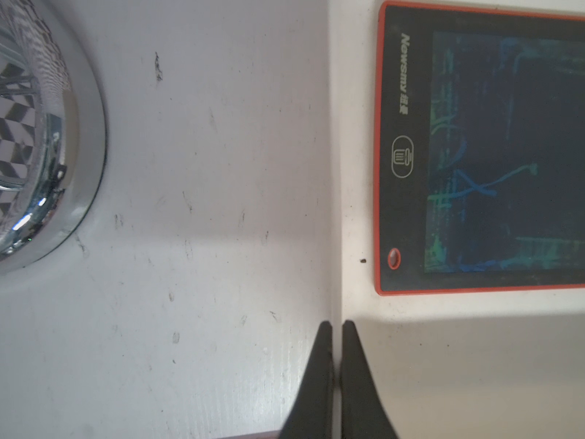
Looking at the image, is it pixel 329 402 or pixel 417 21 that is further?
pixel 417 21

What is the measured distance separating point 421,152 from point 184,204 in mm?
132

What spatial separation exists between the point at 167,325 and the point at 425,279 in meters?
0.15

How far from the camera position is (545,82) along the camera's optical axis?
4.72 inches

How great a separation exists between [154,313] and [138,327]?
0.47 inches

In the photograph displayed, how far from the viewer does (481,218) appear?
4.84 inches

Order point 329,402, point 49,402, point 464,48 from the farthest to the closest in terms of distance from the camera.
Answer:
point 49,402 > point 464,48 > point 329,402

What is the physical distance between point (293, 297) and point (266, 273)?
21 mm

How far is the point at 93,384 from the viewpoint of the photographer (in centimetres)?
14.7

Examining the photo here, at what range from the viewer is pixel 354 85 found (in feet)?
0.44

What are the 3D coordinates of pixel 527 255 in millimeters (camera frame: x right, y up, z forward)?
(128, -18, 124)

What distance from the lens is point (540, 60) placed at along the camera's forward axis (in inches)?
4.71

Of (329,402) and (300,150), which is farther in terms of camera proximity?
(300,150)

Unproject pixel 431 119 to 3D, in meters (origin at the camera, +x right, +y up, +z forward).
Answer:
(0.072, 0.048, 0.122)

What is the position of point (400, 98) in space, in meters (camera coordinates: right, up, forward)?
(0.056, 0.058, 0.123)

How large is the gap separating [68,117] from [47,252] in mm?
69

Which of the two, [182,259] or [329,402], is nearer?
[329,402]

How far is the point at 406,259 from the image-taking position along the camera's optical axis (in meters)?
0.13

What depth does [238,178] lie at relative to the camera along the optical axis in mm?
144

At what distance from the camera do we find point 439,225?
12.4cm

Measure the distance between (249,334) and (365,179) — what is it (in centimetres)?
10.6

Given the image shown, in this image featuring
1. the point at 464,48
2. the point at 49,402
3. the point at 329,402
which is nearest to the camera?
the point at 329,402

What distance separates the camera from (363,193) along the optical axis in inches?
5.37
